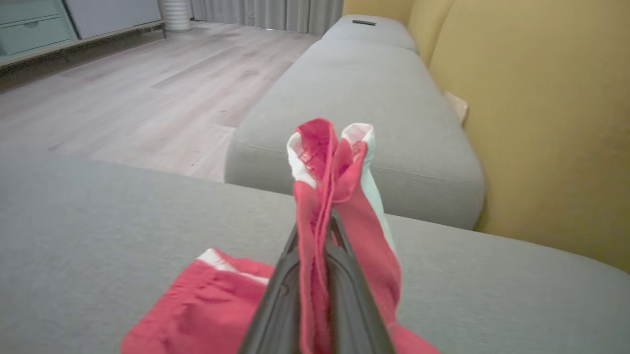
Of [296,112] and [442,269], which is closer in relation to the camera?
[442,269]

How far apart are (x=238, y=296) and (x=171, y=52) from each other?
2.632 m

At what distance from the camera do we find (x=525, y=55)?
48.0cm

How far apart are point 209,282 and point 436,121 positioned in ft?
2.070

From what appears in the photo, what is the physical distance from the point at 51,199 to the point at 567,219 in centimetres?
75.7

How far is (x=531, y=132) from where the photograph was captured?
1.398 feet

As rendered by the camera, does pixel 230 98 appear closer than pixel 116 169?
No

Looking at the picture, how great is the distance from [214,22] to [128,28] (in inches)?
60.87

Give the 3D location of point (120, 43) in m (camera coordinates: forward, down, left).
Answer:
(2.212, -1.466, 1.846)

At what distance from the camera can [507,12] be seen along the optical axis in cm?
58.3

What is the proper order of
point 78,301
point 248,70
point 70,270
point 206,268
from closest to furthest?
point 206,268
point 78,301
point 70,270
point 248,70

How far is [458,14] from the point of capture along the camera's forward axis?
940mm

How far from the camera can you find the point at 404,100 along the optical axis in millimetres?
661

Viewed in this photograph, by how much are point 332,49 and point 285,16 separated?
2.730m

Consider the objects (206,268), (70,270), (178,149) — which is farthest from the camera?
(178,149)

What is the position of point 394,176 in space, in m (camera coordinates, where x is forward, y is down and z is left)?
(0.469, -0.039, -0.153)

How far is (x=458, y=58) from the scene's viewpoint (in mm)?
842

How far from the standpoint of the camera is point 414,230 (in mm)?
315

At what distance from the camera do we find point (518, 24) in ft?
1.719

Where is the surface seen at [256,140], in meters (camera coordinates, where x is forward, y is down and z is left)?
(0.500, -0.117, 0.121)

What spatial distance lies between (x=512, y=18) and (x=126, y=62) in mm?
2403

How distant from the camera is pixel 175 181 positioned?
1.135ft

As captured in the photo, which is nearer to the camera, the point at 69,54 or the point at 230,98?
the point at 230,98
